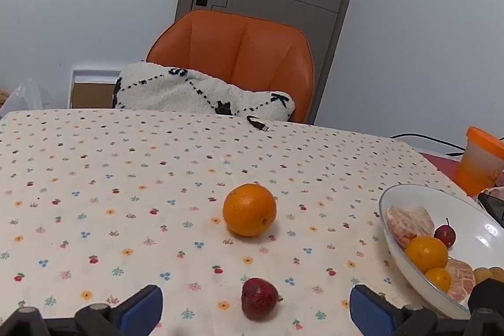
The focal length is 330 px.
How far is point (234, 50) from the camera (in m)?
0.881
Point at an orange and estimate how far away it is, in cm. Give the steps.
Position in the image: (250, 204)
Endpoints: (223, 210), (276, 210)
Size in pixels = 276 - 223 = 53 px
True size ≈ 4.2 cm
Distance = focal length * true size / size in pixels = 330 * 4.2 / 53 = 26.2 cm
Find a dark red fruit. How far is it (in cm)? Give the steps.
Position in the image: (259, 296)
Endpoints: (245, 314), (269, 282)
Size in pixels = sqrt((269 - 245)^2 + (314 - 282)^2) = 40 px
True size ≈ 2.5 cm
Distance = focal length * true size / size in pixels = 330 * 2.5 / 40 = 20.6 cm
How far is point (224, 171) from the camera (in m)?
0.353
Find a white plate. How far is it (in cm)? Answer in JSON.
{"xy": [482, 244], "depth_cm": 31.7}
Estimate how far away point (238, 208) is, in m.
0.249
